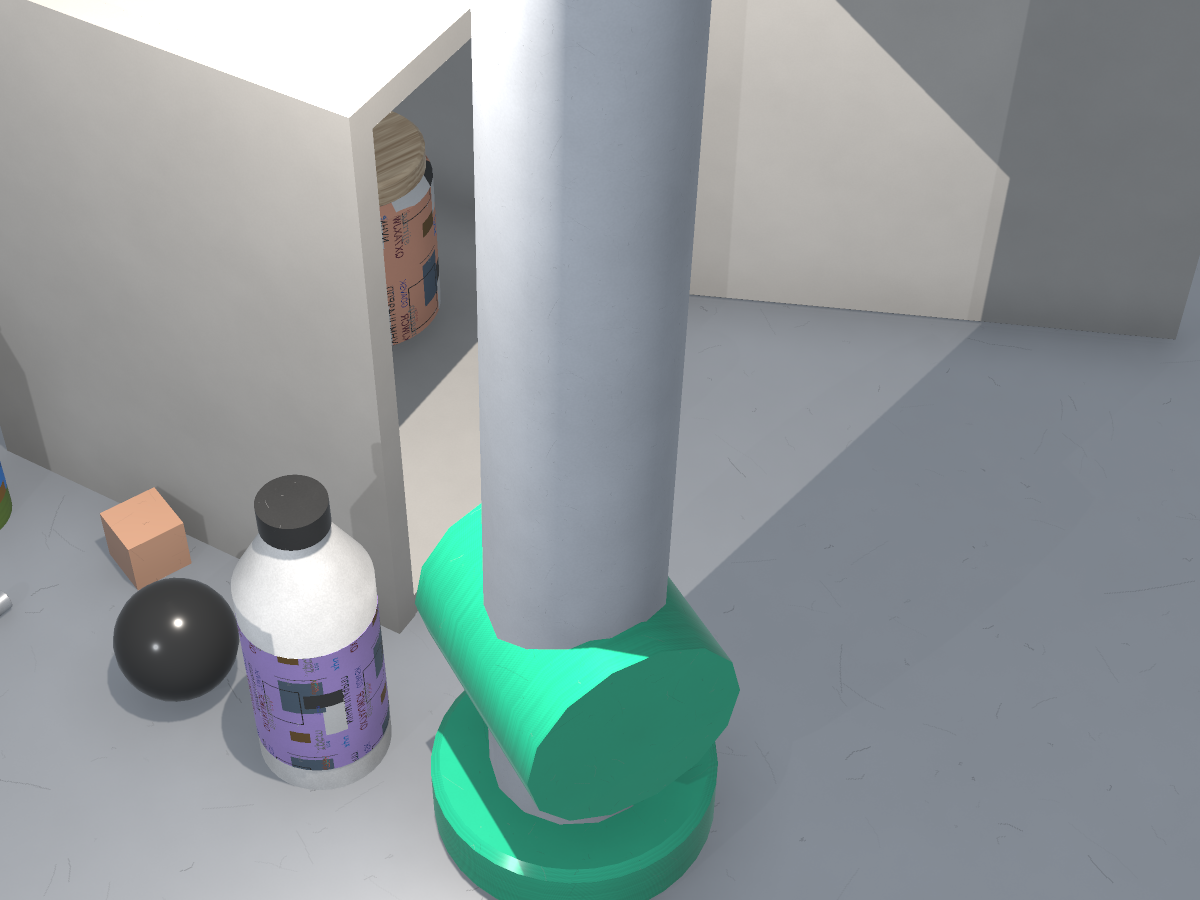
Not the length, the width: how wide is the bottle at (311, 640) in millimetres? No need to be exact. About 59 mm
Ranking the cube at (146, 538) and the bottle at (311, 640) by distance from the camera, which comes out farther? The cube
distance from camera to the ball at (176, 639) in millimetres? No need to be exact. About 899 mm
